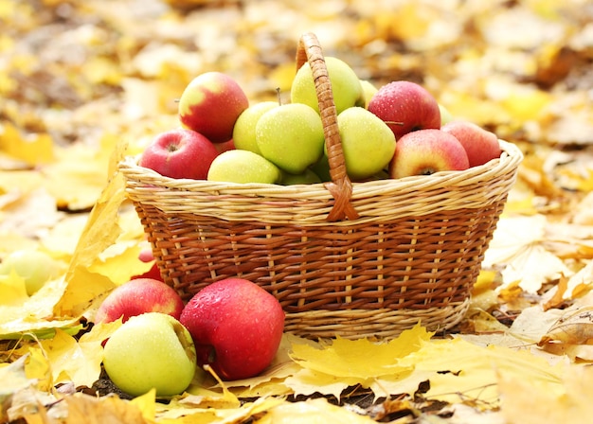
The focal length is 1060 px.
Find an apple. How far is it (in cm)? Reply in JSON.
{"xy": [234, 327], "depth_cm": 85.7}
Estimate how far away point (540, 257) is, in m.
1.101
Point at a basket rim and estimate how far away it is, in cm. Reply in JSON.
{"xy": [318, 194], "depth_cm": 86.1}
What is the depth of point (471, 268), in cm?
95.8
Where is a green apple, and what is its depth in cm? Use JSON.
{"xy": [151, 355], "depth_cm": 82.3}
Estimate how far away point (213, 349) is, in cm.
87.0
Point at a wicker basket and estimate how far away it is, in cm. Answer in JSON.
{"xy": [332, 236], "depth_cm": 88.0}
